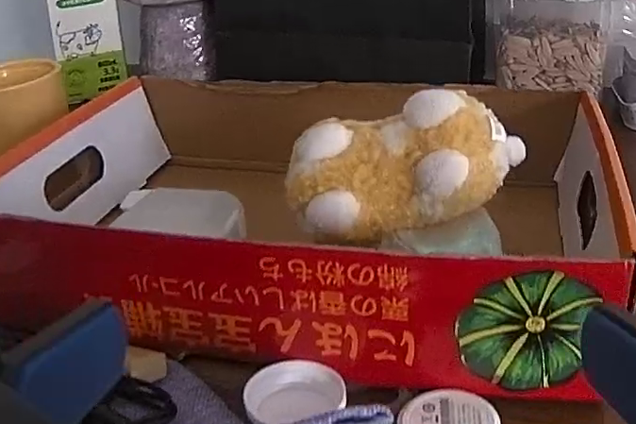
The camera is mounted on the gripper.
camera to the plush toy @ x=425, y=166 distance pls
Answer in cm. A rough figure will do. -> It's roughly 29 cm from the lens.
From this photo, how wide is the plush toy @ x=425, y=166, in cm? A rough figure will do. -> About 5 cm across.
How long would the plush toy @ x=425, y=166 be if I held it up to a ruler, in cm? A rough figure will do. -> It's 10 cm long.
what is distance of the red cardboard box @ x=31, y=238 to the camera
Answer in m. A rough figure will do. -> 0.30 m, roughly.
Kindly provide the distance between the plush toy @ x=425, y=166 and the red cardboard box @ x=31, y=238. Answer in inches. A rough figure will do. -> Straight line: 7 in.
